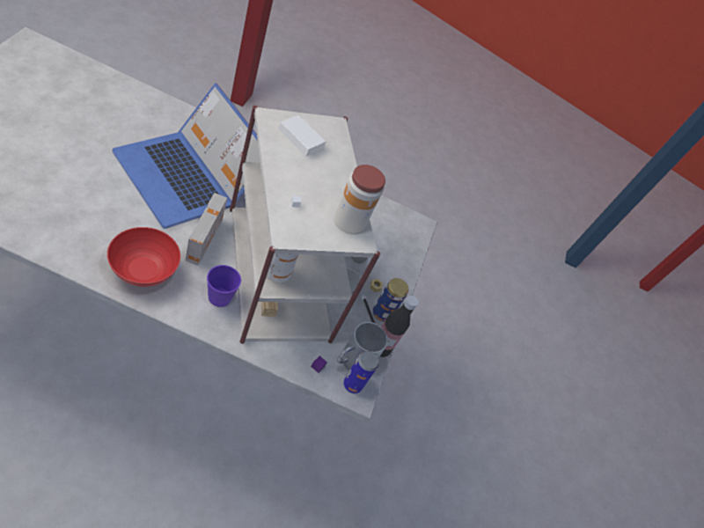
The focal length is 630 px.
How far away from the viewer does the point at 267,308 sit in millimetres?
1606

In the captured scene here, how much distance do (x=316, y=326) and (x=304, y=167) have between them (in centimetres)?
43.4

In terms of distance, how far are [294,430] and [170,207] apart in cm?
102.8

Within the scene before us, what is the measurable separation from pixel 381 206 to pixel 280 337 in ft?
2.035

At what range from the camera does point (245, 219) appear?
180.5 centimetres

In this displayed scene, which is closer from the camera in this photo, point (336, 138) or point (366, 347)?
point (336, 138)

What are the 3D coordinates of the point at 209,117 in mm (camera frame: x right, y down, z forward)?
(-424, -434, 1877)

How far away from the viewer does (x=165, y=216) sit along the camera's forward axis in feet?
5.687

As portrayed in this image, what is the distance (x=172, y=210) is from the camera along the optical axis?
1751 millimetres

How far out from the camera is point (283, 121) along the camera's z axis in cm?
150.0

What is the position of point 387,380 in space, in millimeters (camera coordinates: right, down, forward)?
(147, 480, 2611)

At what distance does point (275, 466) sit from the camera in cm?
226.1

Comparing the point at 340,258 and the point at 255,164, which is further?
the point at 255,164

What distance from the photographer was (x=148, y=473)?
6.955 ft

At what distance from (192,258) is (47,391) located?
0.933 m

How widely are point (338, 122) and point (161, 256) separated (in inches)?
22.61

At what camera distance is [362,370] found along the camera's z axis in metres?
1.500

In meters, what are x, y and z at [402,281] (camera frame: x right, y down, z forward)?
(0.134, 0.046, 1.683)

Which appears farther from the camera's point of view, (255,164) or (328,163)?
(255,164)

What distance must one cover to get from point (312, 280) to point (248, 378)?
1048 mm

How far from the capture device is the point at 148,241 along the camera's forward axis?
5.407 feet
